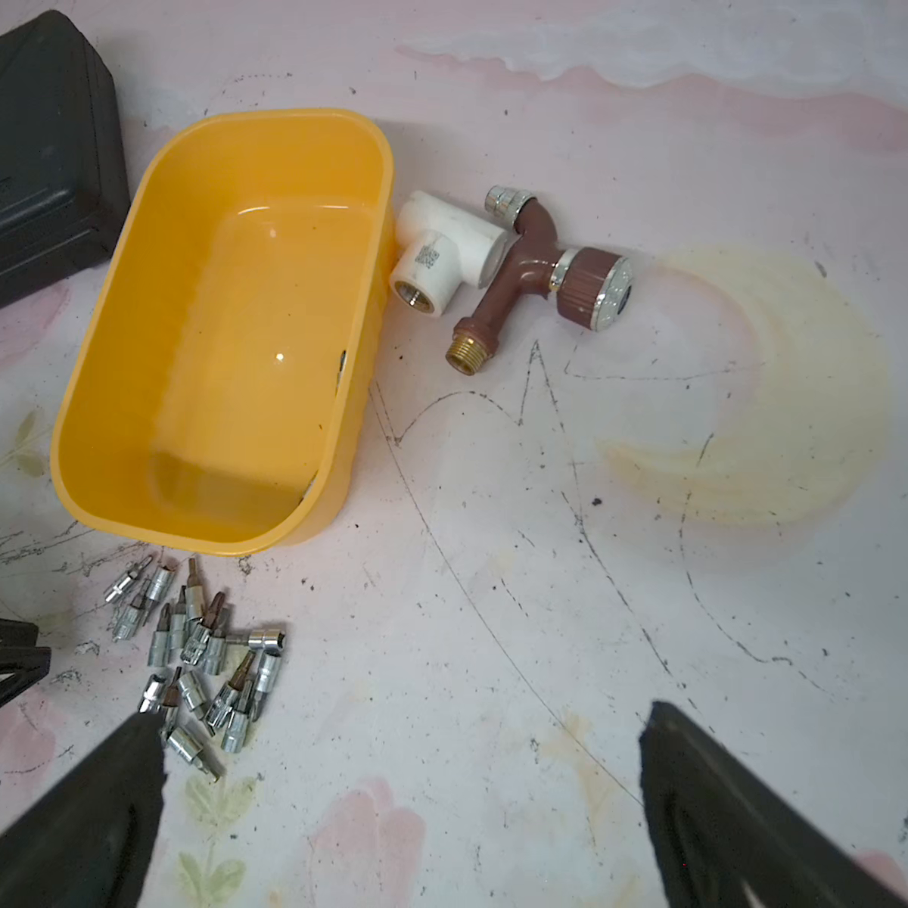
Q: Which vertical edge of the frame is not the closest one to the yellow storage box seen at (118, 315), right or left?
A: right
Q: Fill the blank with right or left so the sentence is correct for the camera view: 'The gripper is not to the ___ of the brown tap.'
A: right
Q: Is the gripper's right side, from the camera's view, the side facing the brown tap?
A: yes
